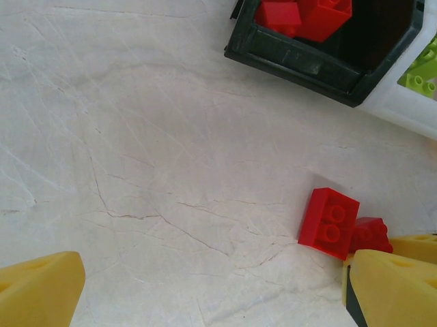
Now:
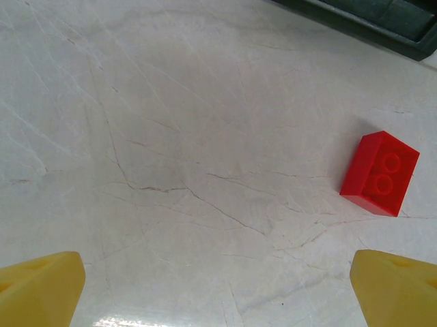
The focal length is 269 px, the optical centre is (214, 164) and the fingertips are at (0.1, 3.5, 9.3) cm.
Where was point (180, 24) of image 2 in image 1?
[155, 75]
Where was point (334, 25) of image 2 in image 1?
[284, 77]
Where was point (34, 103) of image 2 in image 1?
[26, 143]
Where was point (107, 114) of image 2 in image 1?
[91, 151]
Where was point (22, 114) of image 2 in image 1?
[15, 152]
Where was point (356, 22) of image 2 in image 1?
[300, 77]
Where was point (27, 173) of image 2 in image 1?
[18, 204]
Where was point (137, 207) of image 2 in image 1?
[115, 232]
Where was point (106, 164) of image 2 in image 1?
[88, 195]
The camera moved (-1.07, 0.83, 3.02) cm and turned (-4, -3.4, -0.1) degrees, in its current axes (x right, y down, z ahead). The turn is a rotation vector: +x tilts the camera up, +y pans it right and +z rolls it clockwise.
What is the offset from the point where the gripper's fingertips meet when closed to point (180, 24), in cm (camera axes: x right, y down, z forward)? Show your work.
In image 1: (155, 75)
Lens distortion: small
Corrected for the turn = (155, 75) rotated by (4, 3.4, 0.1) degrees = (170, 55)
Shift in y = 55 - 24 = 31 px
Pixels from centre = 55 - 164 = -109 px
Depth = (focal length * move down - pixels from centre * move ahead) / shift = (269 * 0.83 - (-109) * 3.02) / 31 = (223.27 - (-329.18)) / 31 = 552.45 / 31 = 17.8 cm
Right of the camera = (x - centre x) * depth / focal length = (180 - 214) * 17.8 / 269 = -2.2 cm
Down from the camera = (y - centre y) * depth / focal length = (24 - 164) * 17.8 / 269 = -9.3 cm
Offset = (right, down, depth) - fingertips = (-2.2, -9.3, 17.8) - (0.1, 3.5, 9.3) = (-2.3, -12.8, 8.5) cm
Would the fingertips close on that exact spot? no
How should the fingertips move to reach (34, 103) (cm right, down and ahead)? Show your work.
In image 1: (26, 143)
Lens distortion: small
Corrected for the turn = (26, 143) rotated by (4, 3.4, 0.1) degrees = (48, 125)
Shift in y = 125 - 103 = 22 px
Pixels from centre = 125 - 164 = -39 px
Depth = (focal length * move down - pixels from centre * move ahead) / shift = (269 * 0.83 - (-39) * 3.02) / 22 = (223.27 - (-117.78)) / 22 = 341.05 / 22 = 15.5 cm
Right of the camera = (x - centre x) * depth / focal length = (34 - 214) * 15.5 / 269 = -10.4 cm
Down from the camera = (y - centre y) * depth / focal length = (103 - 164) * 15.5 / 269 = -3.5 cm
Offset = (right, down, depth) - fingertips = (-10.4, -3.5, 15.5) - (0.1, 3.5, 9.3) = (-10.5, -7.0, 6.2) cm
Would the fingertips close on that exact spot? no
